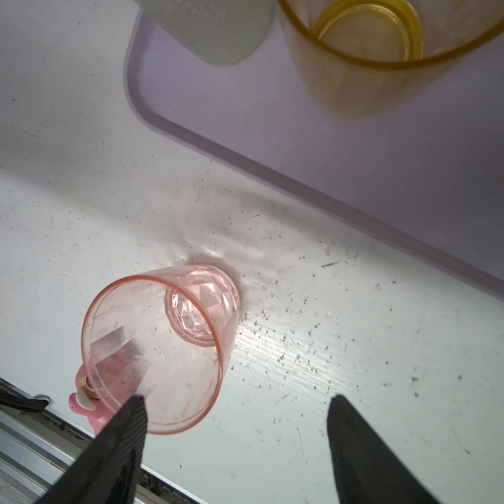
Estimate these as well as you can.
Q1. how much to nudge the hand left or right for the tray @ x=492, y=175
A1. That's 14.1 centimeters to the right.

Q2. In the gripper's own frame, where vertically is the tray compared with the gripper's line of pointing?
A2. 5.1 centimeters up.

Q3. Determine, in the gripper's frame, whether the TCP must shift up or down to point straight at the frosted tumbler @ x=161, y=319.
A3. Move down.

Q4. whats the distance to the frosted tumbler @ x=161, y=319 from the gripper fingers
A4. Distance is 12.6 centimeters.

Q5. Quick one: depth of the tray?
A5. 15.4 centimeters from the camera.

